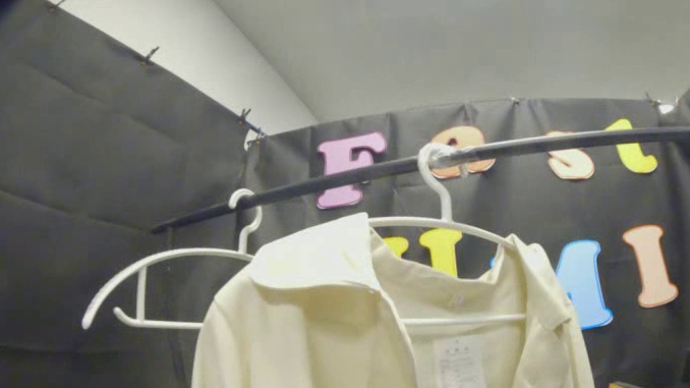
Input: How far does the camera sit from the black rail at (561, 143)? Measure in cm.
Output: 28.4 centimeters
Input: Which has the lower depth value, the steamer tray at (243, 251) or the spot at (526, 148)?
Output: Steamer tray not visible
